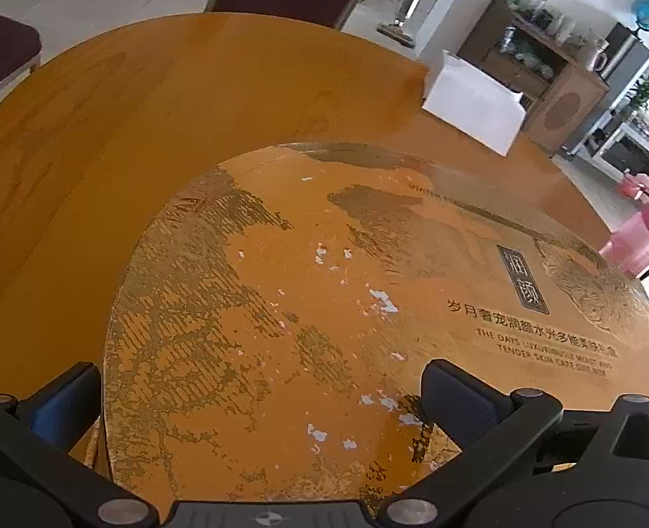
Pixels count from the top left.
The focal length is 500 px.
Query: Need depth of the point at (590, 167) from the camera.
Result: 309.0 centimeters
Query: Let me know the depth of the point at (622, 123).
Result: 272.7 centimeters
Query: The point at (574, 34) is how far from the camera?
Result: 246.2 centimeters
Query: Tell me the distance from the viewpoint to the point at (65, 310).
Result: 30.6 centimeters
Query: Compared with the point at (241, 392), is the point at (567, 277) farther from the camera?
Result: Yes
